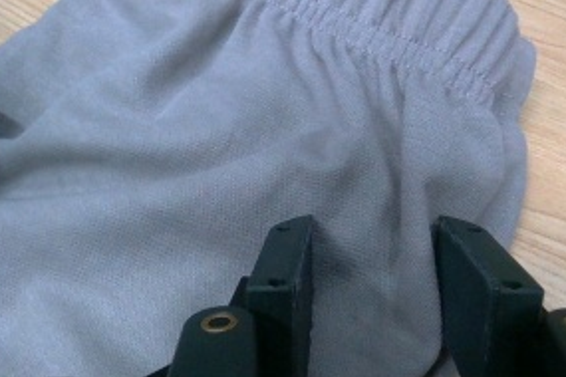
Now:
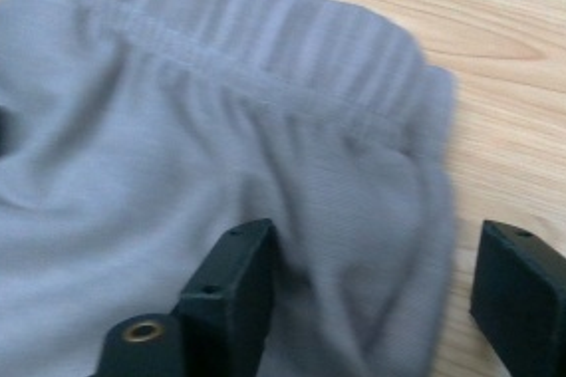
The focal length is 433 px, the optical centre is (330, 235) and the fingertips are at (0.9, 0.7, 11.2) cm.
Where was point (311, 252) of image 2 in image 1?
[404, 182]
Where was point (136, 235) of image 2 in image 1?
[239, 158]
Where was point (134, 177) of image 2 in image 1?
[241, 105]
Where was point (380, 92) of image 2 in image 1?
[478, 52]
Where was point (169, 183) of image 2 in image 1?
[274, 115]
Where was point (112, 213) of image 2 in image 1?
[219, 134]
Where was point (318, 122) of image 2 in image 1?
[417, 72]
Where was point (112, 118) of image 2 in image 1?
[223, 53]
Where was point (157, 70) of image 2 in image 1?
[271, 18]
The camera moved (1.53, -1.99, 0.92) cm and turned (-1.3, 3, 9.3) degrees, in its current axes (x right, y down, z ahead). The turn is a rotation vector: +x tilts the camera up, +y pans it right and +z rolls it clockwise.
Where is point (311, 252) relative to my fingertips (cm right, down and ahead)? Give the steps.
Same point in image 1: (404, 182)
Lens distortion: small
With the camera's turn undone = (404, 182) rotated by (1.3, -3, -9.3) degrees = (371, 163)
Parallax in y = 163 - 252 = -89 px
Pixels from centre = 163 - 235 = -72 px
Depth = (focal length · move down - pixels from centre · move ahead) / parallax = (433 · (-1.99) - (-72) · 0.92) / (-89) = (-861.67 - (-66.24)) / (-89) = -795.43 / (-89) = 8.9 cm
Right of the camera = (x - centre x) · depth / focal length = (311 - 330) · 8.9 / 433 = -0.4 cm
Down from the camera = (y - centre y) · depth / focal length = (252 - 235) · 8.9 / 433 = 0.3 cm
Offset = (right, down, depth) - fingertips = (-0.4, 0.3, 8.9) - (0.9, 0.7, 11.2) = (-1.3, -0.4, -2.3) cm
Would closing now pinch that exact spot? yes
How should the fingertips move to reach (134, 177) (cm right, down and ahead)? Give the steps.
Same point in image 1: (241, 105)
Lens distortion: small
With the camera's turn undone = (241, 105) rotated by (1.3, -3, -9.3) degrees = (195, 111)
Parallax in y = 111 - 177 = -66 px
Pixels from centre = 111 - 235 = -124 px
Depth = (focal length · move down - pixels from centre · move ahead) / parallax = (433 · (-1.99) - (-124) · 0.92) / (-66) = (-861.67 - (-114.08)) / (-66) = -747.59 / (-66) = 11.3 cm
Right of the camera = (x - centre x) · depth / focal length = (134 - 330) · 11.3 / 433 = -5.1 cm
Down from the camera = (y - centre y) · depth / focal length = (177 - 235) · 11.3 / 433 = -1.5 cm
Offset = (right, down, depth) - fingertips = (-5.1, -1.5, 11.3) - (0.9, 0.7, 11.2) = (-6.0, -2.2, 0.1) cm
Would closing now pinch that exact spot? no
